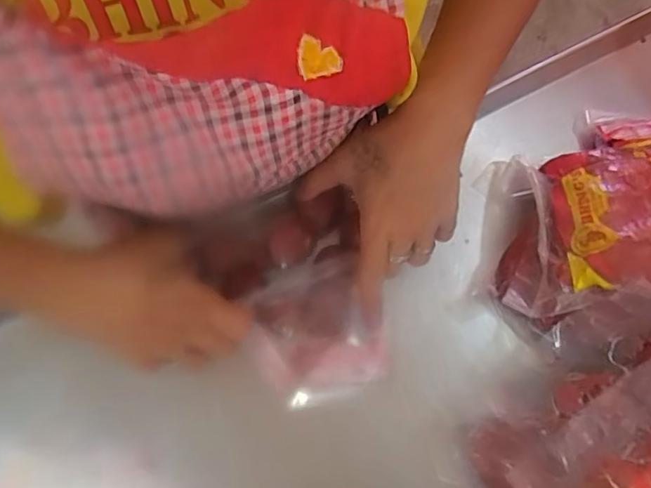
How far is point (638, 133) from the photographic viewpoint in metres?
0.454

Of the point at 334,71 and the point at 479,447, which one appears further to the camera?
the point at 479,447

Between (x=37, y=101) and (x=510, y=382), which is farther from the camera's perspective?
(x=510, y=382)

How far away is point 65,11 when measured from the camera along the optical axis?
205 millimetres

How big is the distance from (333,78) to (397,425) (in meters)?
0.285

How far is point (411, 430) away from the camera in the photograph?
1.384ft

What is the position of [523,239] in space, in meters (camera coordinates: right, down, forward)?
(0.161, -0.004, 0.445)

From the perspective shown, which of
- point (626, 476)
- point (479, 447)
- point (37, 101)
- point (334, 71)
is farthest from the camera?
point (479, 447)

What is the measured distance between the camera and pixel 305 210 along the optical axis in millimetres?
422

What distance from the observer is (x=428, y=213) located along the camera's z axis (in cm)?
37.2

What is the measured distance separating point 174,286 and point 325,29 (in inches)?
7.21

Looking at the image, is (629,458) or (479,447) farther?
(479,447)

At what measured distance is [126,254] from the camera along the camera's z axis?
0.317 m

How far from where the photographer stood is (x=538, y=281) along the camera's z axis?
1.335 ft

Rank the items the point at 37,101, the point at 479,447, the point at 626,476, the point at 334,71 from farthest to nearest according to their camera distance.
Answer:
1. the point at 479,447
2. the point at 626,476
3. the point at 334,71
4. the point at 37,101

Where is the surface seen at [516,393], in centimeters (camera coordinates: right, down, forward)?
(14.1, 11.1, 40.4)

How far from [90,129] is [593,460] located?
1.194ft

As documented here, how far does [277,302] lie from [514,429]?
0.193 metres

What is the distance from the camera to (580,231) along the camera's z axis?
39.1 centimetres

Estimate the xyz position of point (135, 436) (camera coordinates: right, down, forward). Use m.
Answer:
(-0.157, 0.158, 0.423)

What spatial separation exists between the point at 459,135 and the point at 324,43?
14.7 centimetres

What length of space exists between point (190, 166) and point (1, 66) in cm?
9.3

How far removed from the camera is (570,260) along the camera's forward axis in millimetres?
388
